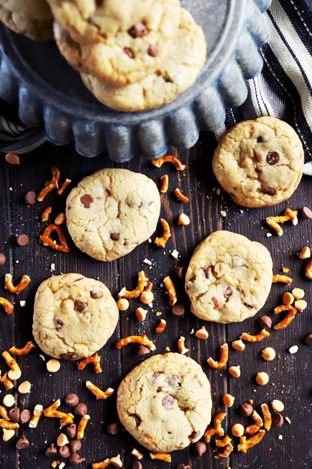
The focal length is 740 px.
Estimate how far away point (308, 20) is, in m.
0.539
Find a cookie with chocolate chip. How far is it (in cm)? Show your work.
Pixel: (165, 402)
Edges: (152, 451), (179, 354)
Apparent size = √((179 - 152)² + (451 - 354)²) = 101 px
Real size ≈ 7.5 cm
Depth = focal length × real size / apparent size = 740 × 7.5 / 101 = 55.0 cm
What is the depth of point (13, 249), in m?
0.567
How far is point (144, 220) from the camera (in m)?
0.549
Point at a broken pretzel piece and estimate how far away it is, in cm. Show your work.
Pixel: (169, 160)
Edges: (151, 159), (185, 165)
Apparent size = √((185 - 151)² + (165 - 159)²) = 35 px
Real size ≈ 2.7 cm
Depth = focal length × real size / apparent size = 740 × 2.7 / 35 = 57.1 cm
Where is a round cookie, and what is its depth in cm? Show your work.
Pixel: (161, 80)
Edges: (109, 106), (205, 43)
Apparent size = √((205 - 109)² + (106 - 43)²) = 115 px
Real size ≈ 6.8 cm
Depth = focal length × real size / apparent size = 740 × 6.8 / 115 = 43.8 cm
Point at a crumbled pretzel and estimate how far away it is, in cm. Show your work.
Pixel: (136, 340)
Edges: (116, 342), (153, 342)
Apparent size = 153 - 116 = 37 px
Real size ≈ 2.8 cm
Depth = focal length × real size / apparent size = 740 × 2.8 / 37 = 56.0 cm
